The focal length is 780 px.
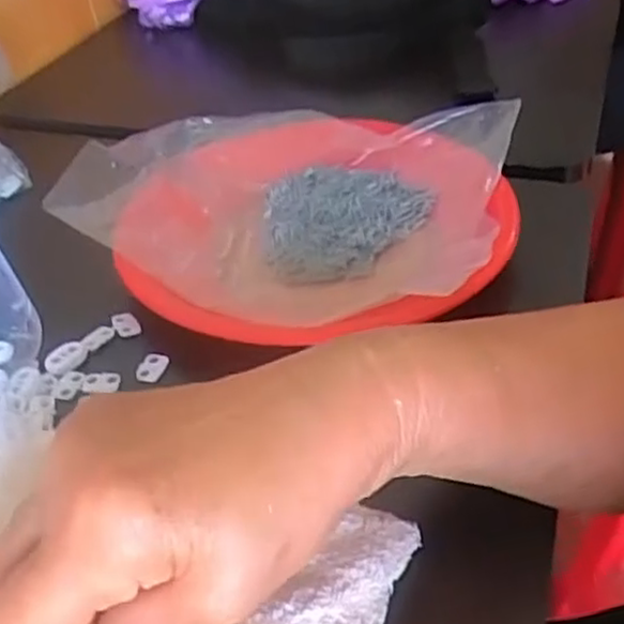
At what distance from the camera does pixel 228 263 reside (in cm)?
44.6

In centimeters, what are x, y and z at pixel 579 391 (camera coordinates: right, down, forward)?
(9.4, 2.8, 27.1)

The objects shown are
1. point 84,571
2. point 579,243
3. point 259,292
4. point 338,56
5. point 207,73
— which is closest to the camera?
point 84,571

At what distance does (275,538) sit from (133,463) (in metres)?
0.043

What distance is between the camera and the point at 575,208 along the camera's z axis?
55.3cm

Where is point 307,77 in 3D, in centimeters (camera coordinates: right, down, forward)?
(-0.4, -21.3, 72.0)

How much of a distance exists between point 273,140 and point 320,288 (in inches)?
6.15

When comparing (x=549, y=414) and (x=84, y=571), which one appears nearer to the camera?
(x=84, y=571)

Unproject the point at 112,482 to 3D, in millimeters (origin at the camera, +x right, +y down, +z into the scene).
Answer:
(-49, 42, 196)

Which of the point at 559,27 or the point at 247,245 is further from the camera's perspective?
the point at 559,27

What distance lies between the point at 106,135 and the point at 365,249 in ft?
0.882

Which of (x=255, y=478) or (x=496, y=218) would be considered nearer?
(x=255, y=478)

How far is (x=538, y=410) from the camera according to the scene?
0.869 ft

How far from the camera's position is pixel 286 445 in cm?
21.6

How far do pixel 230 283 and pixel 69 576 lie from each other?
0.846 feet

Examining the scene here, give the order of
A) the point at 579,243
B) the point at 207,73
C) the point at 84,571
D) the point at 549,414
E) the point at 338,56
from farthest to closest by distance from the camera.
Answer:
the point at 207,73
the point at 338,56
the point at 579,243
the point at 549,414
the point at 84,571

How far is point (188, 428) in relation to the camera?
0.217 metres

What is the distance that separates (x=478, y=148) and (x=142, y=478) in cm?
37.8

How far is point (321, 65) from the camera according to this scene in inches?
27.49

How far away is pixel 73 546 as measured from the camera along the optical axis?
191 mm

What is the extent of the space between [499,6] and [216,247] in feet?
1.585

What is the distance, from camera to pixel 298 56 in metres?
0.706

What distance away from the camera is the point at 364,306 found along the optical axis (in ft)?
1.339
